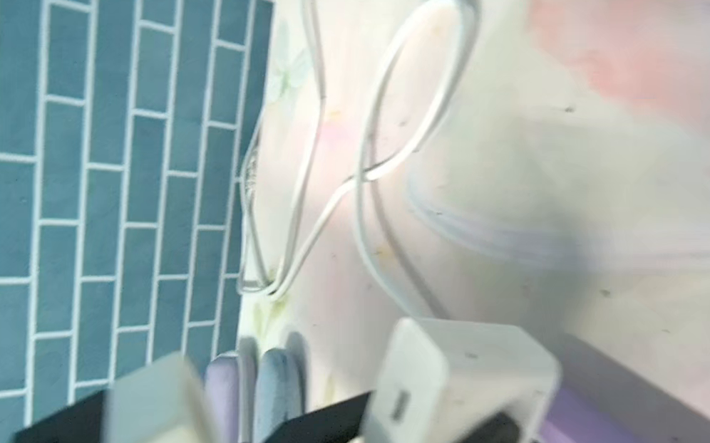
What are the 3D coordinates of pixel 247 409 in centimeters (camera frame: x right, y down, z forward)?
(-11.3, 18.9, 53.2)

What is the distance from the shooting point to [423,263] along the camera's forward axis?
11.96 inches

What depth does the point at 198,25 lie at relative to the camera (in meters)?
0.583

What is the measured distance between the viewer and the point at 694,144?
171mm

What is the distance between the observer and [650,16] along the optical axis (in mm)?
188

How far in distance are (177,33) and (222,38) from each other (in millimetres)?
50

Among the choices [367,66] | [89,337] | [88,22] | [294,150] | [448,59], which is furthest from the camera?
[89,337]

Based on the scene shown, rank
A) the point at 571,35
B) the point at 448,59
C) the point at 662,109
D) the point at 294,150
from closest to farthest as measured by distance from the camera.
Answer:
the point at 662,109
the point at 571,35
the point at 448,59
the point at 294,150

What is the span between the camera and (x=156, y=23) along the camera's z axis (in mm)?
562

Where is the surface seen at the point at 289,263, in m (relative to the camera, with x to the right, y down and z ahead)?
(-0.063, 0.039, 0.483)

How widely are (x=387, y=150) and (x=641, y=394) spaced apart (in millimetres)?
215

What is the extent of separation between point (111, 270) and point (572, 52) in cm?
56.3

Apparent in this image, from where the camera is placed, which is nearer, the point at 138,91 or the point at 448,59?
the point at 448,59

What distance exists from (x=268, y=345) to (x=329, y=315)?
0.479ft

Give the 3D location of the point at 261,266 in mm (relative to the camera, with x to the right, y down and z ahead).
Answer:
(-102, 47, 546)

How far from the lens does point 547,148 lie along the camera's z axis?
0.228 meters

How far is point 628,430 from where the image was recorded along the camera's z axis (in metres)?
0.184

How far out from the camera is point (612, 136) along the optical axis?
199 mm

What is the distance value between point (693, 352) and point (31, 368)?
0.655m

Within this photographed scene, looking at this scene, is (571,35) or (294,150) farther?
(294,150)

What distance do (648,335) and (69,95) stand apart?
0.577 metres

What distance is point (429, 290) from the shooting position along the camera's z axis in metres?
0.298

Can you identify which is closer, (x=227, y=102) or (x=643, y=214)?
(x=643, y=214)
